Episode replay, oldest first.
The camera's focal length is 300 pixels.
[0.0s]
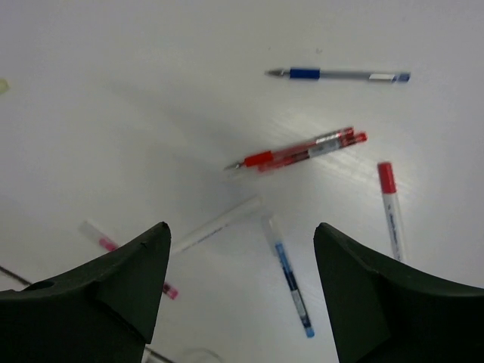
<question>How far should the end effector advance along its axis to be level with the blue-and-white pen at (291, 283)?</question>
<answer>roughly 4.9 centimetres</answer>
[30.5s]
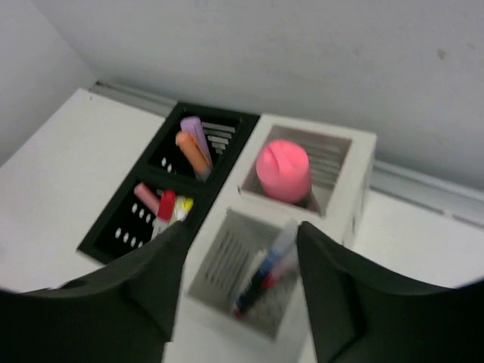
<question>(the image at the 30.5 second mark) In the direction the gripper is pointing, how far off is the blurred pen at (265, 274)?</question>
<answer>roughly 2.2 centimetres</answer>
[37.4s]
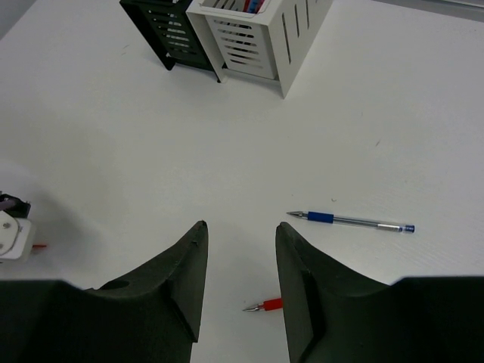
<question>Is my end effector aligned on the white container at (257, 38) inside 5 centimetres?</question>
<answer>yes</answer>
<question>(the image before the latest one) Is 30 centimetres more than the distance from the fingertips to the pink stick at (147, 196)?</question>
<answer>yes</answer>
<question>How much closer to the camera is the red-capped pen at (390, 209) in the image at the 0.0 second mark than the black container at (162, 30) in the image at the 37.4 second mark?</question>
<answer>10.9 centimetres</answer>
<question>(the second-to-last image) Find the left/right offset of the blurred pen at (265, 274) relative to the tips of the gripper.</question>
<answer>1.8 centimetres right</answer>
